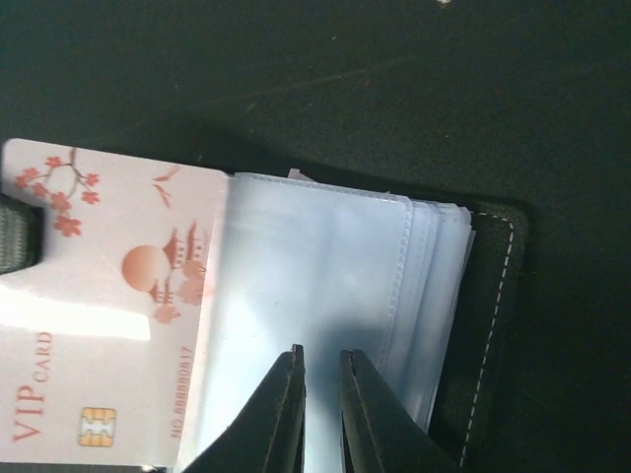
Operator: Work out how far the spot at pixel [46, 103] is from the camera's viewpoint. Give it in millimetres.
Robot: Approximately 179mm.
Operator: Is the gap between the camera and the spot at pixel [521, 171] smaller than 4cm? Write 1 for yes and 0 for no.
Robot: 0
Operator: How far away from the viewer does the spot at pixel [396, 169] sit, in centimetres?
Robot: Approximately 10.9cm.
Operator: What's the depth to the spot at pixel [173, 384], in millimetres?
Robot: Approximately 114mm.
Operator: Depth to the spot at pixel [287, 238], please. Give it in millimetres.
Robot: Approximately 104mm.
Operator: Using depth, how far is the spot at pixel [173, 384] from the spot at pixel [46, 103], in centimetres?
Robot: Approximately 15.0cm.
